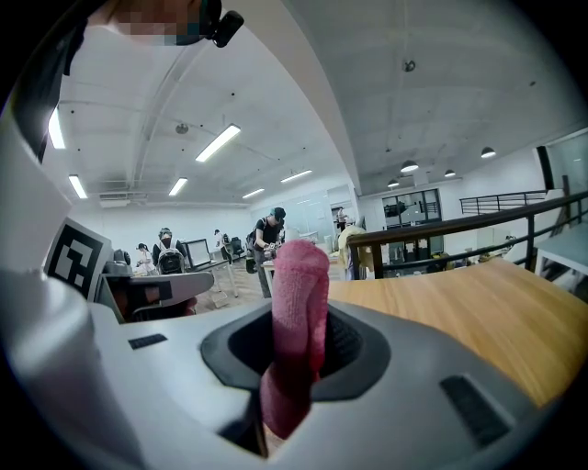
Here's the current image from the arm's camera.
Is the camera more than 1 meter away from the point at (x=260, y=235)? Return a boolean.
true
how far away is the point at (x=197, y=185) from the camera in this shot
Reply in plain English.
Somewhere near 4.59 meters.
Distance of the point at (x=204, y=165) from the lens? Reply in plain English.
I'd say 3.65 meters.
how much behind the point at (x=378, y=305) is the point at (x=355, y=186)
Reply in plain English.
It's 4.11 meters farther away.
